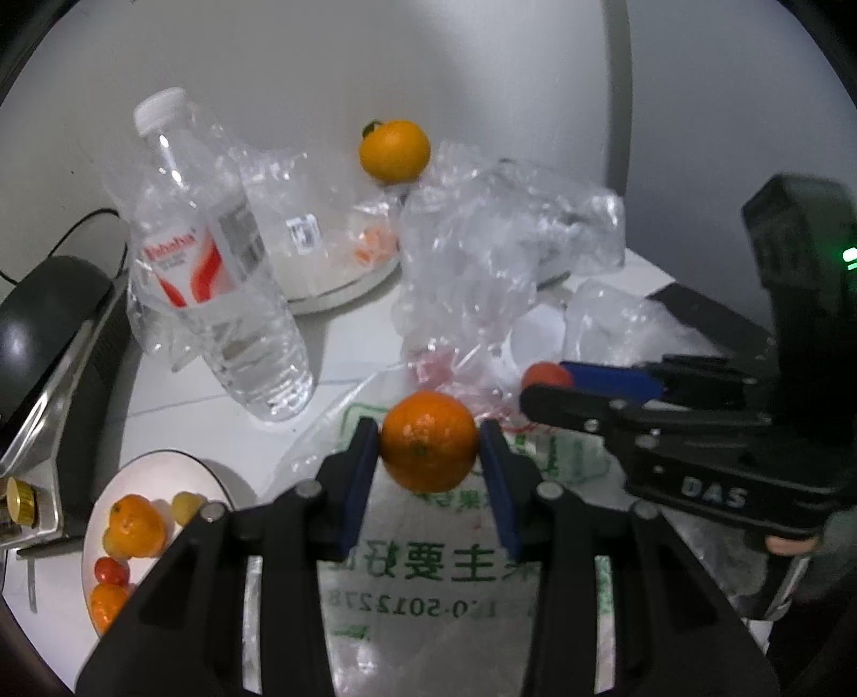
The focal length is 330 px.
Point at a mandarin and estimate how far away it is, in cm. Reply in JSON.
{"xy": [428, 441], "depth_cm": 10.9}
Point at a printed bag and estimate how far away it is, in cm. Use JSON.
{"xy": [424, 567], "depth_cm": 14.3}
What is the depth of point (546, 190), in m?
0.158
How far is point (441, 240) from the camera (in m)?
0.173
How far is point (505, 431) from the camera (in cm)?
19.2
